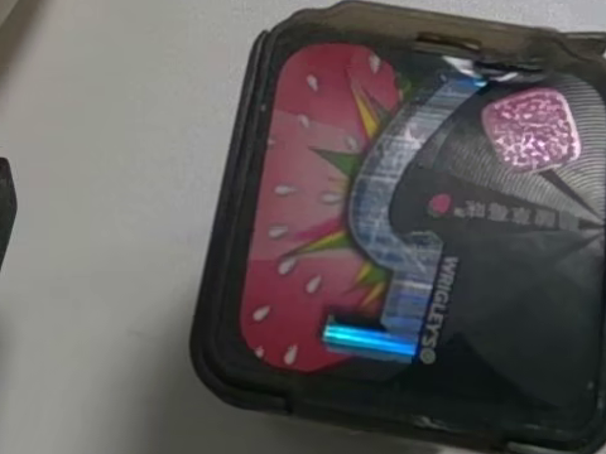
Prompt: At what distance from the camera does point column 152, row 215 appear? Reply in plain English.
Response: The estimated depth of point column 152, row 215 from the camera is 17.0 centimeters.

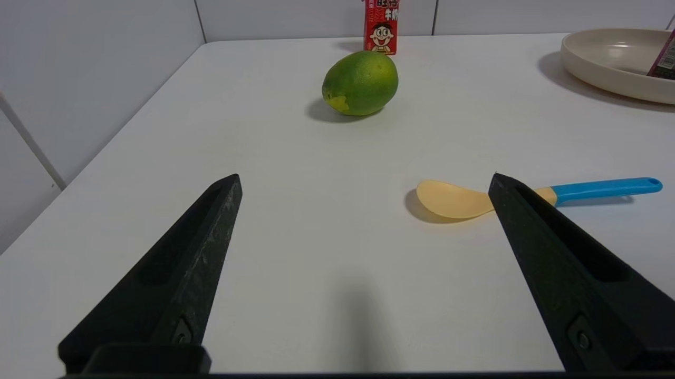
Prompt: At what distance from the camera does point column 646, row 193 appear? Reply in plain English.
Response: The estimated depth of point column 646, row 193 from the camera is 26.9 centimeters.

